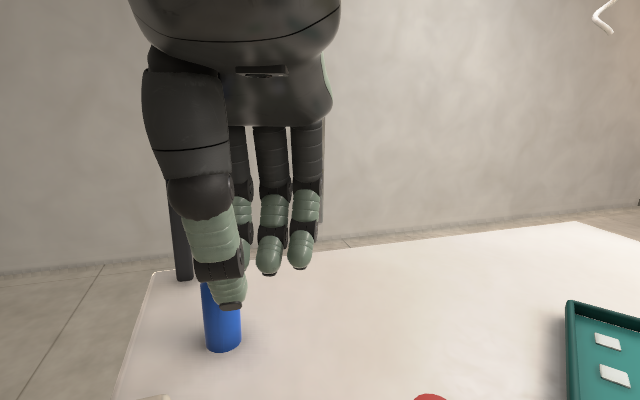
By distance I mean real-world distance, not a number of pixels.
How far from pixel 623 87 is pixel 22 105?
203.71 inches

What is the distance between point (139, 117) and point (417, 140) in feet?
7.014

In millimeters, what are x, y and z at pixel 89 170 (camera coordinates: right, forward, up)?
(-1506, 2160, 193)

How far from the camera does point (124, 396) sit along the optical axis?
304 millimetres

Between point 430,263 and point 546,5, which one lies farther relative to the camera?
point 546,5

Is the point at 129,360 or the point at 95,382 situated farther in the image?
the point at 95,382

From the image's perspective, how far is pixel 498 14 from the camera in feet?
9.080

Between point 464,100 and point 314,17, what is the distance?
3.158 metres

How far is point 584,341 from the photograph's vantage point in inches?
14.66

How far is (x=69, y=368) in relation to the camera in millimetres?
1426

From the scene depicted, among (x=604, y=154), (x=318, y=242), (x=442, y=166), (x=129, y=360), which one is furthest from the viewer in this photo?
(x=604, y=154)

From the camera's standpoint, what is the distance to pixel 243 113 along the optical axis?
0.607 feet

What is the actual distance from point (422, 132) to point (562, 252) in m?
2.358

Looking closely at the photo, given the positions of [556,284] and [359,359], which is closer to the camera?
[359,359]

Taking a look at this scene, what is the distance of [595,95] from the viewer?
3346 millimetres

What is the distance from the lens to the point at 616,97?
135.57 inches

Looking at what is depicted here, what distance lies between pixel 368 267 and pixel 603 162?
4374mm

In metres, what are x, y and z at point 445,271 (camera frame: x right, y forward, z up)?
(0.208, 0.547, -0.118)

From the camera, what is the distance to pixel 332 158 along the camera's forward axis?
2.657m

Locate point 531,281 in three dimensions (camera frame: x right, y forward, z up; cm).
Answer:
(33.3, 52.0, -12.8)

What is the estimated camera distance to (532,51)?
116.95 inches

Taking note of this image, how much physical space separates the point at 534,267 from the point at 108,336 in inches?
72.70

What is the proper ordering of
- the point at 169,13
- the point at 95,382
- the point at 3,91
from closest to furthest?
the point at 169,13, the point at 95,382, the point at 3,91
